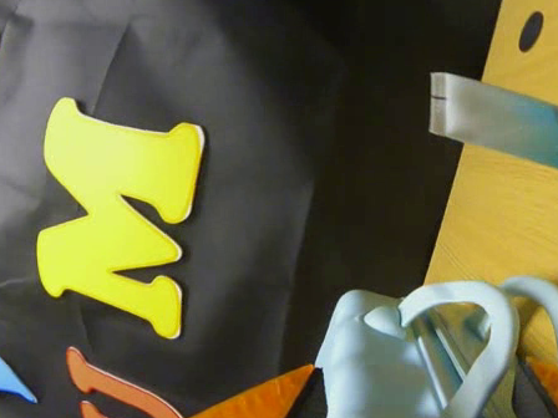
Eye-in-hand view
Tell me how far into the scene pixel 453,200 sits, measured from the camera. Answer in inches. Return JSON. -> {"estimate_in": 18.3}
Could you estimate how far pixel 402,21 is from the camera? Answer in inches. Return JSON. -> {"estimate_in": 18.2}
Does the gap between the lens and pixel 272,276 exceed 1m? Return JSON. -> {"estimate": false}
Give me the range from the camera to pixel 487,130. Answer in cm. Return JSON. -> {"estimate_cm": 13.6}
